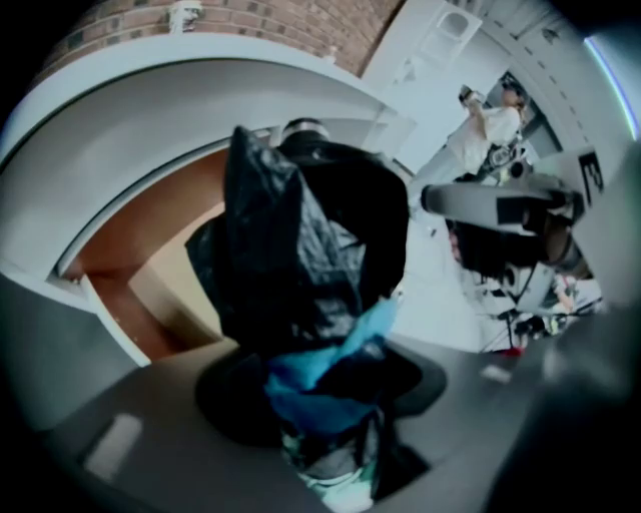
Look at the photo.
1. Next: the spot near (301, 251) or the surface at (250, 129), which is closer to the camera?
spot near (301, 251)
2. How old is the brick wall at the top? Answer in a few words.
Can't tell from the photo
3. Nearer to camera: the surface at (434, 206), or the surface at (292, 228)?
surface at (292, 228)
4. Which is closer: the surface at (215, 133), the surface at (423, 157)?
surface at (215, 133)
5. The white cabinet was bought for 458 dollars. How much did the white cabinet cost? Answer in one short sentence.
The white cabinet cost 458 dollars.
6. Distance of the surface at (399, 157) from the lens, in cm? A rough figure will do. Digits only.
202
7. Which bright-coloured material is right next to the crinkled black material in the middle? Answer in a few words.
Some blue material
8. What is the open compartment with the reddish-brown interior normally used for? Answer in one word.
Storage
